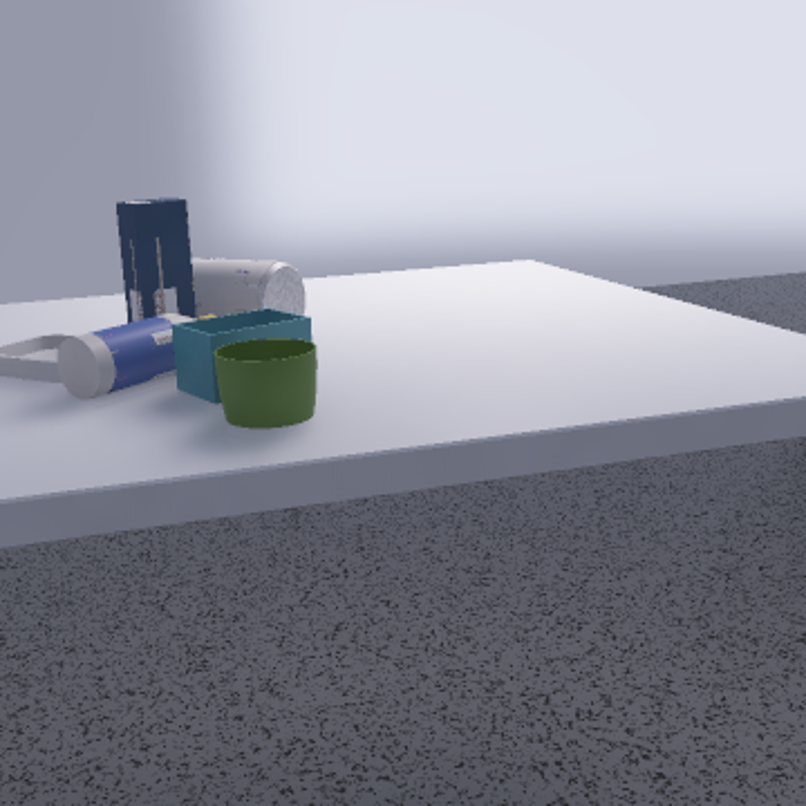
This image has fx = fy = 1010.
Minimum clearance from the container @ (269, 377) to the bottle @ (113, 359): 4 inches
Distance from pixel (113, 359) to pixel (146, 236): 6 inches
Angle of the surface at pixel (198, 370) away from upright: 0°
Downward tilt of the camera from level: 16°
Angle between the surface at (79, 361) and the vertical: 0°
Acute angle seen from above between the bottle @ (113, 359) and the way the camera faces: 33°
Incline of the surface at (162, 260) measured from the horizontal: 90°
